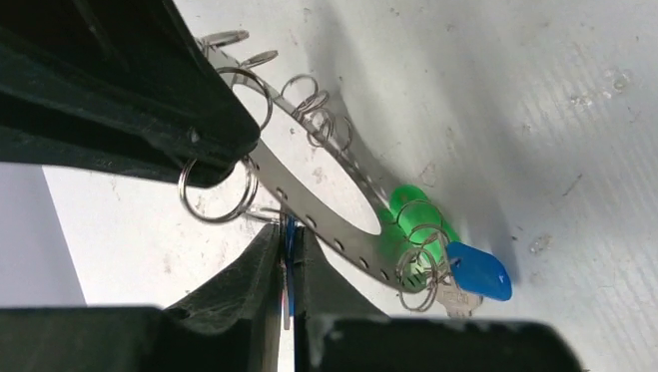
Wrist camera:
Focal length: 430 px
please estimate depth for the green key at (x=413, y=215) Approximately 21.4cm.
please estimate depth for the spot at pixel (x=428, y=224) Approximately 20.8cm.
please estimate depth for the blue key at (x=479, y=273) Approximately 19.7cm.
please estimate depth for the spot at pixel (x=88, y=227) Approximately 52.1cm.
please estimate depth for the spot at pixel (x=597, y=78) Approximately 17.0cm.
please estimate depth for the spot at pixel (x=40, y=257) Approximately 59.4cm.
